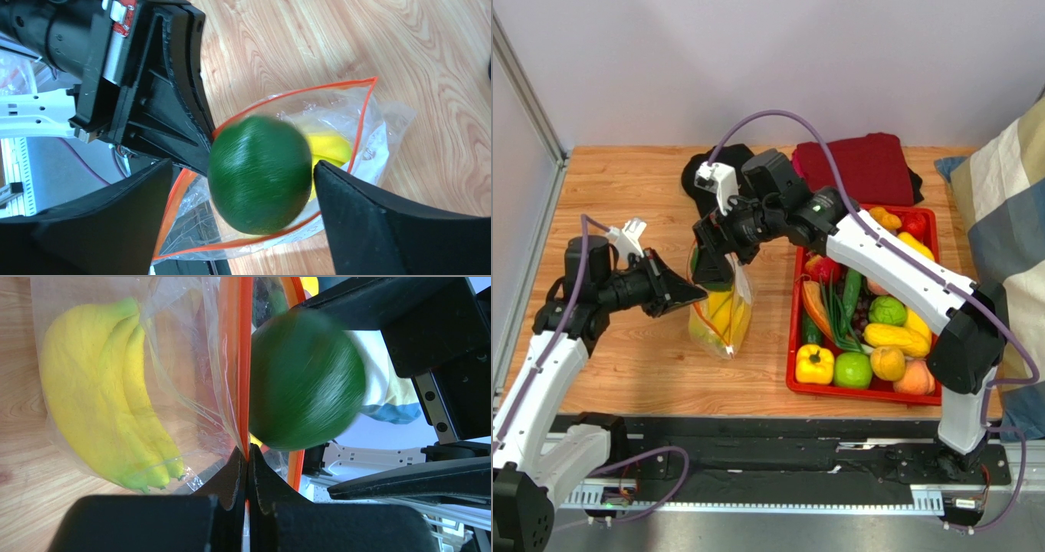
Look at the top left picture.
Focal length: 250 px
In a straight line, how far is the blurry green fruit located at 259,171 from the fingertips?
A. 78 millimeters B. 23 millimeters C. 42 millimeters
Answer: B. 23 millimeters
